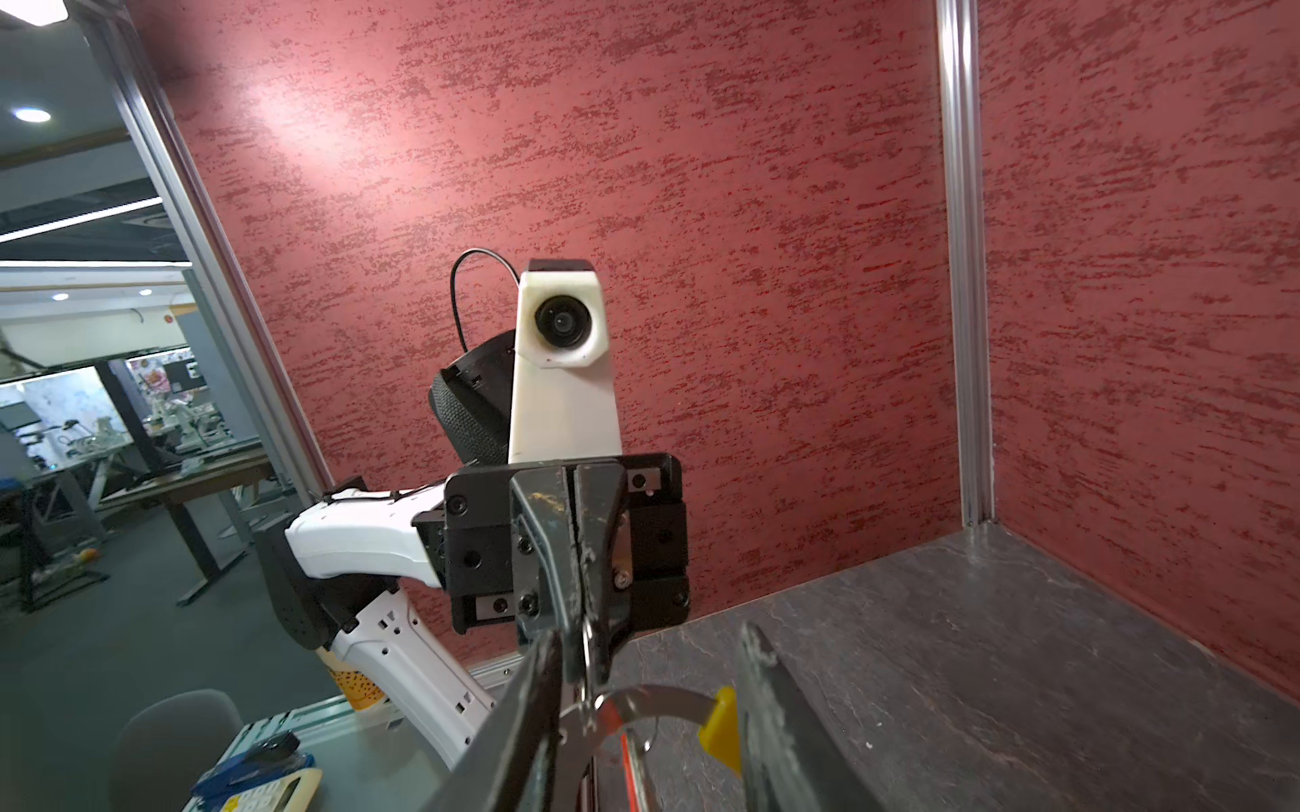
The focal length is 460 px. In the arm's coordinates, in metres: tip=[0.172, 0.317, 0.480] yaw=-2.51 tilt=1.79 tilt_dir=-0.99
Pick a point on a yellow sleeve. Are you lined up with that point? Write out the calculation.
Yellow sleeve: pixel (724, 723)
Spot straight below the gripper: below the picture
Offset right in the picture ≈ 0.014 m
Offset up in the picture ≈ 0.002 m
Picture right, in the arm's axes = (cos(yaw), sin(yaw)) = (cos(-2.51), sin(-2.51)) = (-0.807, -0.590)
Picture up, in the arm's axes = (-sin(yaw), cos(yaw)) = (0.590, -0.807)
Move = offset right · picture right + offset up · picture up = 0.014 · (-0.807, -0.590) + 0.002 · (0.590, -0.807) = (-0.010, -0.010) m
New position = tip + move = (0.172, 0.317) + (-0.010, -0.010) = (0.162, 0.307) m
Length of the move = √((-0.010)² + (-0.010)²) = 0.014 m
Lined up (within 0.02 m)? 0.014 < 0.02, so yes
